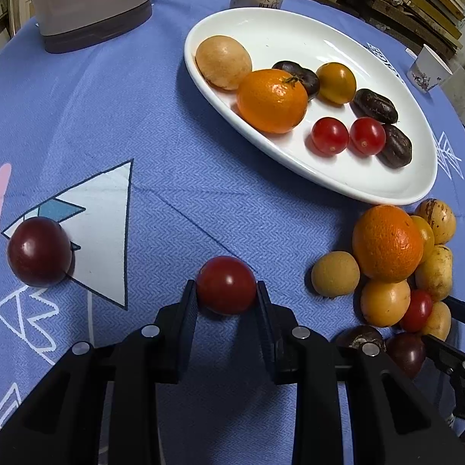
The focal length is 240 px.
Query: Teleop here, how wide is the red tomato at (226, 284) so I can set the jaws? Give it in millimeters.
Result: I'd estimate 29 mm.
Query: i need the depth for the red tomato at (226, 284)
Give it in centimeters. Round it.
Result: Close to 11 cm.
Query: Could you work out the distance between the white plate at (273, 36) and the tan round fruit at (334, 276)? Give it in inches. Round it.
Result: Roughly 10 in in a straight line.
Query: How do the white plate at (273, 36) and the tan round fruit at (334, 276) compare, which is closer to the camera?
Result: The tan round fruit sits closer.
